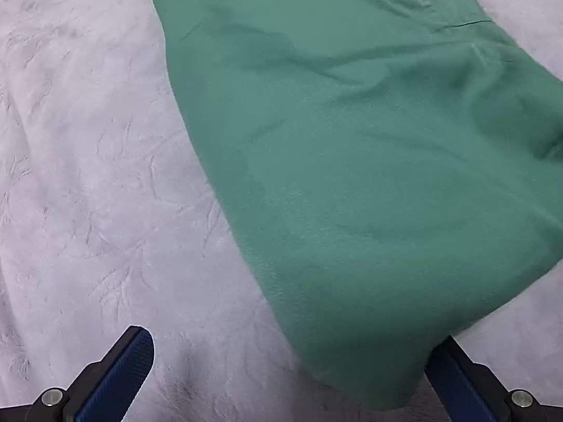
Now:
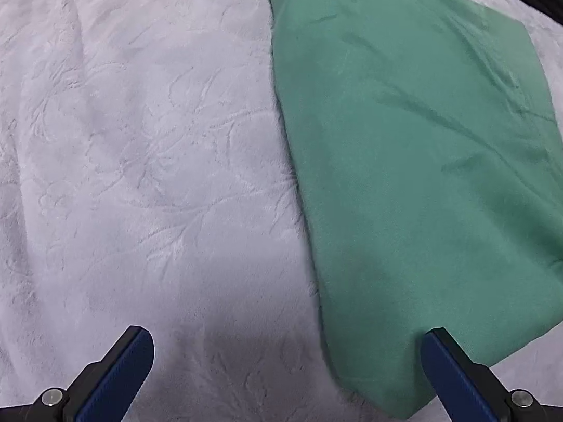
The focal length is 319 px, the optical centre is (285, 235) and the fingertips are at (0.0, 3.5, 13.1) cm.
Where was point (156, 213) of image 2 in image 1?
[104, 260]
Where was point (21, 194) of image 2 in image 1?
[3, 278]
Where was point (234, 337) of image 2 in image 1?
[192, 361]
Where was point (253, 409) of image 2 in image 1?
out of view
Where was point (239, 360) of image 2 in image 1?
[203, 385]
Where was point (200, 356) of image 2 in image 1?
[164, 387]
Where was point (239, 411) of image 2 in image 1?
out of view
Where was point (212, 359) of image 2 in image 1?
[175, 389]
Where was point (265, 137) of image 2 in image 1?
[183, 158]
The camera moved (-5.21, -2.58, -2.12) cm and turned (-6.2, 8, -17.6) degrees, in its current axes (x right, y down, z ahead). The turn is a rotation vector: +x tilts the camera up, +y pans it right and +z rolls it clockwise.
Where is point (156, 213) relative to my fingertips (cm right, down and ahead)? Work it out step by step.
Same point in image 1: (104, 260)
Lens distortion: too large to triangulate
Depth by eye ≈ 16.7 cm
Right of the camera ≈ -7.1 cm
Down from the camera ≈ -1.2 cm
From the fingertips = (right, down, depth) − fingertips = (-7.1, -1.2, 16.7) − (0.0, 3.5, 13.1) = (-7.1, -4.7, 3.6) cm
Between the fingers? no
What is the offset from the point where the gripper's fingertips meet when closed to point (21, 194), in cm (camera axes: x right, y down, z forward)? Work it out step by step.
Same point in image 1: (3, 278)
Lens distortion: too large to triangulate
Depth by eye ≈ 15.2 cm
Right of the camera ≈ -17.0 cm
Down from the camera ≈ -2.7 cm
From the fingertips = (right, down, depth) − fingertips = (-17.0, -2.7, 15.2) − (0.0, 3.5, 13.1) = (-17.0, -6.2, 2.1) cm
Between the fingers? no
